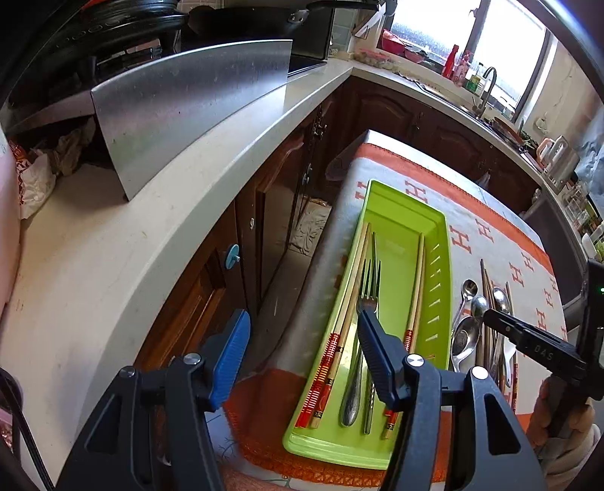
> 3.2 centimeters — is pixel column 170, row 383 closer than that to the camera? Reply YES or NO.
NO
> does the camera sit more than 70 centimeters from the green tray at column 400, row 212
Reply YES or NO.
NO
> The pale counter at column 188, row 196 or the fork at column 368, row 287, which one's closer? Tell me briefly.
Looks like the pale counter.
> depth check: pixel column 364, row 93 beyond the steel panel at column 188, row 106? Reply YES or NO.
YES
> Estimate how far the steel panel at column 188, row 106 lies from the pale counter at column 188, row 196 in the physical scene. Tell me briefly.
I get 8.8 centimeters.
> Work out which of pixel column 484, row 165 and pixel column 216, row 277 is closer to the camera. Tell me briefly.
Pretty sure it's pixel column 216, row 277.
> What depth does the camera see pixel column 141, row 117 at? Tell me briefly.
10.9 centimeters or so.
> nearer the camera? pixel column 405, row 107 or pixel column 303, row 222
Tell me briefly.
Pixel column 405, row 107, it seems.
